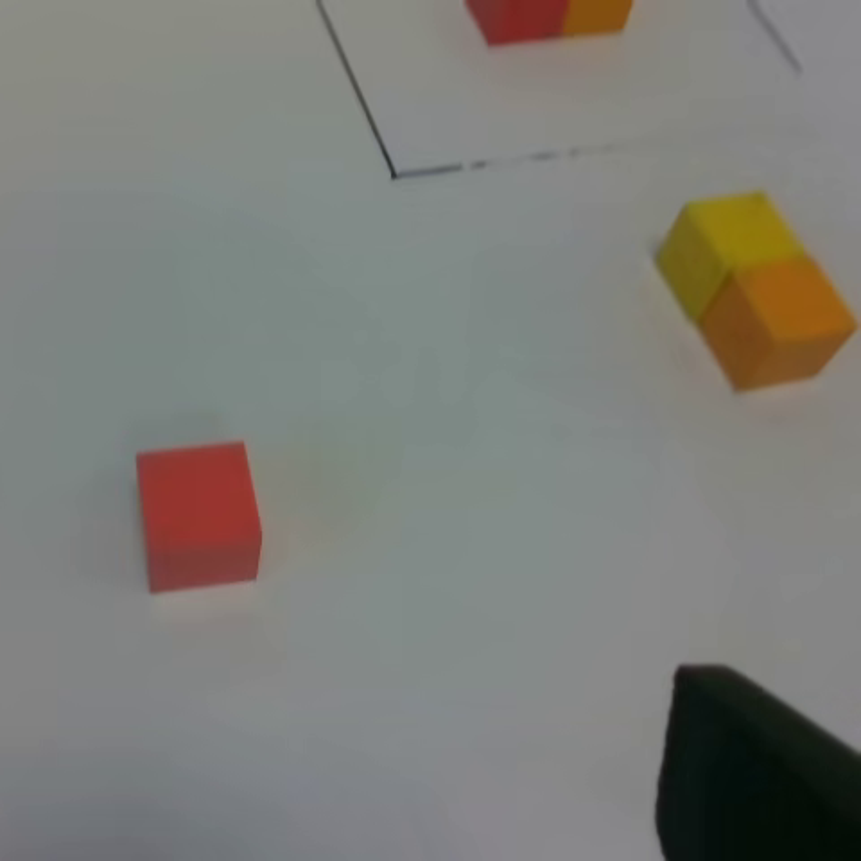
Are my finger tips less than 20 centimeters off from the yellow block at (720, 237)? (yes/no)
no
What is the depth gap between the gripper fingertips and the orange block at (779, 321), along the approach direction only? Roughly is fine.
~32 centimeters
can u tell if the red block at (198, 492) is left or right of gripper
left
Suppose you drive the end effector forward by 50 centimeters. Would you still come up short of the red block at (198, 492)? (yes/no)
no
